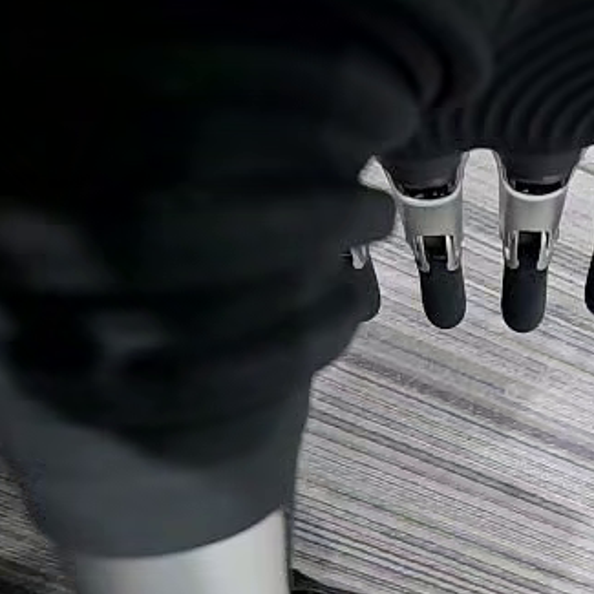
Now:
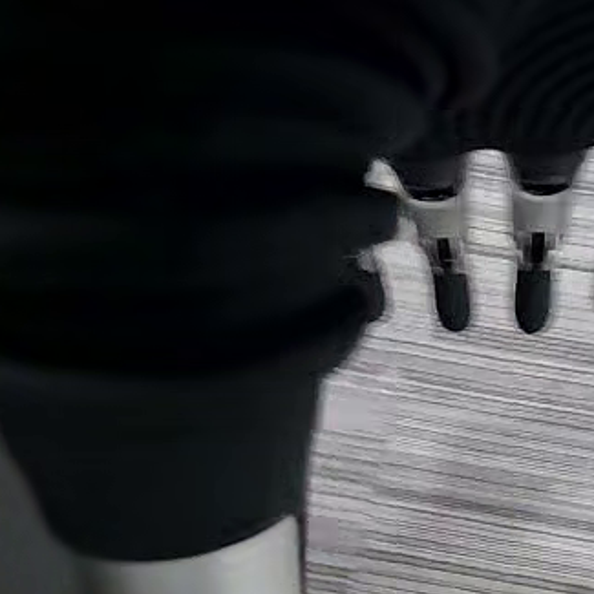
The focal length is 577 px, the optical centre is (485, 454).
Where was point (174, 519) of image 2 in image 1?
on the gripper
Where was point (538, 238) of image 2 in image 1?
on the gripper
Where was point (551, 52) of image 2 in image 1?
on the gripper
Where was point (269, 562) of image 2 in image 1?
on the gripper
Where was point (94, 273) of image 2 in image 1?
on the gripper
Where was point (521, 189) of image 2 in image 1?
on the gripper
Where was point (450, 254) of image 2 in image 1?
on the gripper
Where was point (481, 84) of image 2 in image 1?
on the gripper
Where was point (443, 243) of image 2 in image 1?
on the gripper
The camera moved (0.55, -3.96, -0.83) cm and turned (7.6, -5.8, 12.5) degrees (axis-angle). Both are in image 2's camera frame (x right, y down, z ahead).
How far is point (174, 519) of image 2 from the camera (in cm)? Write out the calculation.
In image 1: it moves with the camera, so can't triangulate
Estimated depth ≈ 6.4 cm
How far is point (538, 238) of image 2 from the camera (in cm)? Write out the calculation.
In image 1: it moves with the camera, so can't triangulate
Estimated depth ≈ 16.5 cm
